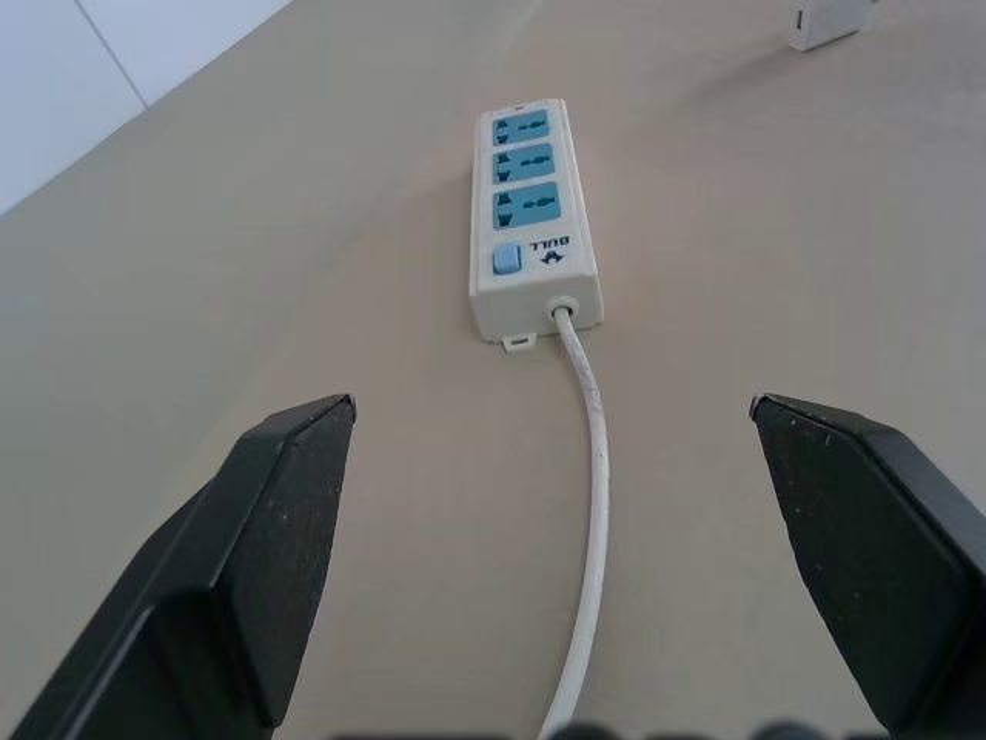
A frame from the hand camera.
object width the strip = 5.4 centimetres.
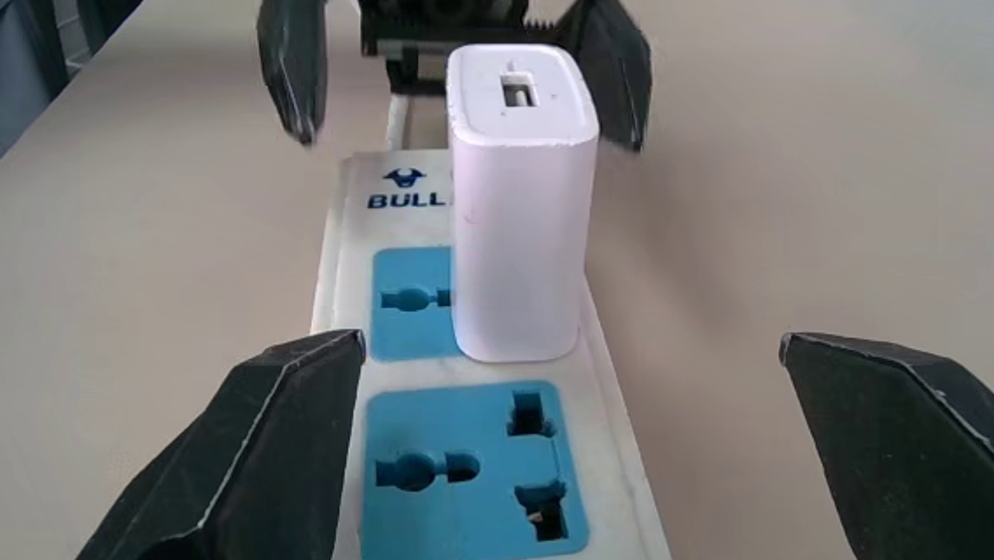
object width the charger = 2.4 centimetres.
